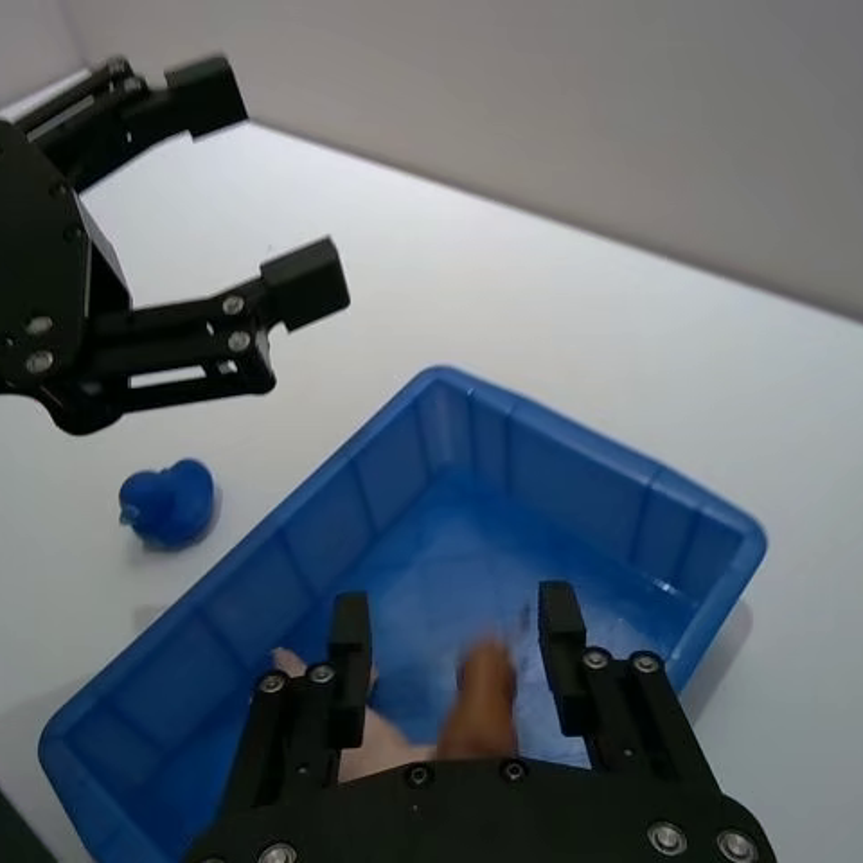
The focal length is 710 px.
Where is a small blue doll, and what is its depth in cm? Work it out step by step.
Pixel: (169, 506)
Opposite edges: (121, 522), (216, 494)
Apparent span = sqrt((216 - 121)**2 + (522 - 494)**2) = 99 px
Real span ~ 5.2 cm
Depth = focal length * real span / apparent span = 710 * 5.2 / 99 = 37.3 cm
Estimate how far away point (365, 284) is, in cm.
52.9
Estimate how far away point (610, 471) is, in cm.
31.5
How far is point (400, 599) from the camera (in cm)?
35.5
